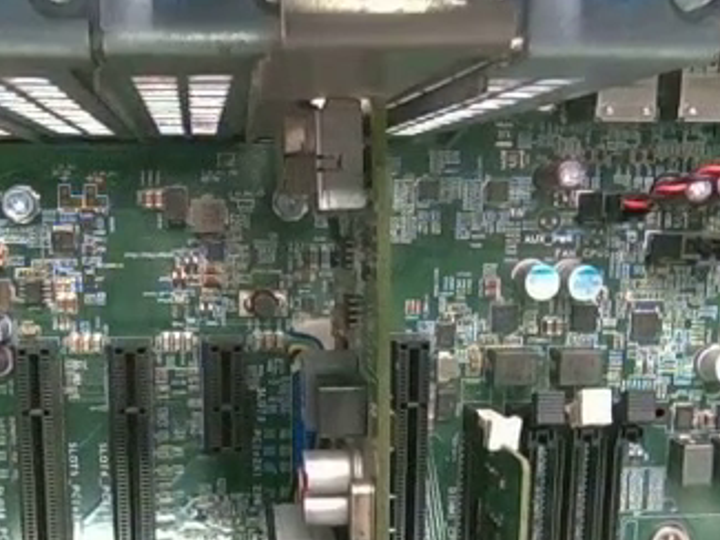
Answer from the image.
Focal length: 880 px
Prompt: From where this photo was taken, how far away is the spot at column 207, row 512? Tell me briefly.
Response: Roughly 19.4 centimeters from the viewpoint.

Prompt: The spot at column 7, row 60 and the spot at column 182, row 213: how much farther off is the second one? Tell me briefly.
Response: My estimate is 10.5 centimeters.

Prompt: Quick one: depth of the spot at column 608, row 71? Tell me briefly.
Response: 10.1 centimeters or so.

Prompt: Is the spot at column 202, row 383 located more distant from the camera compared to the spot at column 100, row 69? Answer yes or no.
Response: yes

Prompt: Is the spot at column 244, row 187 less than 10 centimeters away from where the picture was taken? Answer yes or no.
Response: no

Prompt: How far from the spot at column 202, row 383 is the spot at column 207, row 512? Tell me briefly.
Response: The distance is about 3.1 centimeters.

